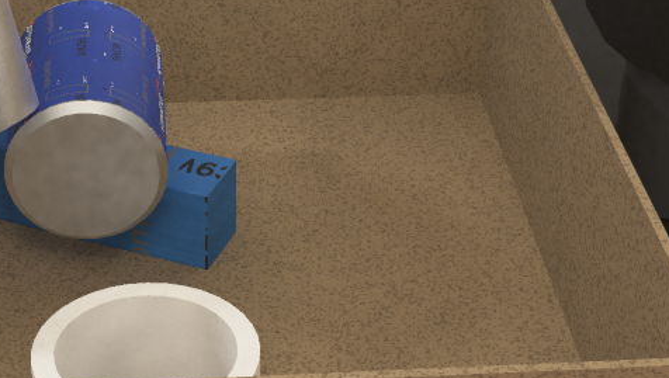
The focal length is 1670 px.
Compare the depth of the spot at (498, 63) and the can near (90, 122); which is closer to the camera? The can near (90, 122)
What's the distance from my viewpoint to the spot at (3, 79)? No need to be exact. 0.69 m
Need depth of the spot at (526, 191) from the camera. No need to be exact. 0.87 m
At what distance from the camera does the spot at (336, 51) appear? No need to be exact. 0.95 m
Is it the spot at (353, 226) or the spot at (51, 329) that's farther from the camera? The spot at (353, 226)
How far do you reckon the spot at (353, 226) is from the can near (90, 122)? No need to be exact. 0.18 m
